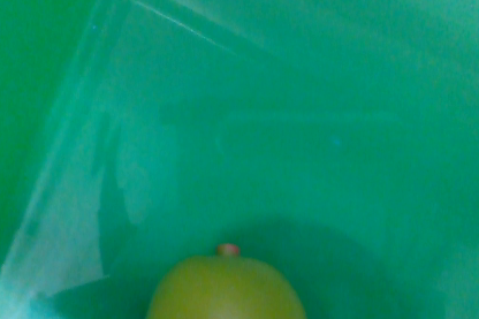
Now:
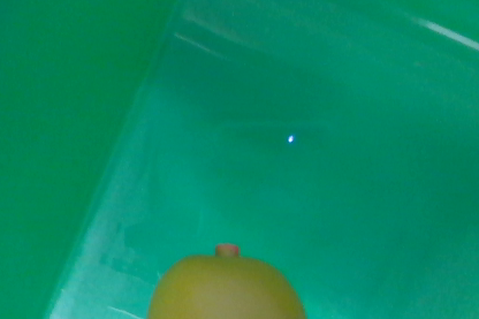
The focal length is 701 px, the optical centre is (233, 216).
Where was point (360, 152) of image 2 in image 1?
out of view
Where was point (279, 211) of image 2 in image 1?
[368, 151]
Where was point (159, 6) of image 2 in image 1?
out of view
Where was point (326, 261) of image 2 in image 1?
[448, 239]
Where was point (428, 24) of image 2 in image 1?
out of view
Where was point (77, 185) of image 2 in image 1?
[11, 91]
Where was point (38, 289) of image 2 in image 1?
out of view
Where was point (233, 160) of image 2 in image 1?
[290, 61]
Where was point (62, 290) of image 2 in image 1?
out of view
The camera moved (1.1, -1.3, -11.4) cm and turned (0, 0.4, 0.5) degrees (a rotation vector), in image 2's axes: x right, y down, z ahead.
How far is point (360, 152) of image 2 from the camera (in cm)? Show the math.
Same point in image 1: out of view, so can't triangulate
Depth ≈ 26.9 cm
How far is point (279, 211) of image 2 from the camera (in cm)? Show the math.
Same point in image 1: (368, 151)
Lens distortion: small
With the camera's turn undone = (368, 151) rotated by (0, -0.4, -0.5) degrees = (362, 150)
Disparity in x = 362 - 279 = 83 px
Pixels from centre = 362 - 233 = 129 px
Depth = (focal length × move right - pixels from centre × move ahead) / disparity = (701 × 1.1 - 129 × (-11.4)) / 83 = (771.1 - (-1470.6)) / 83 = 2241.7 / 83 = 27.0 cm
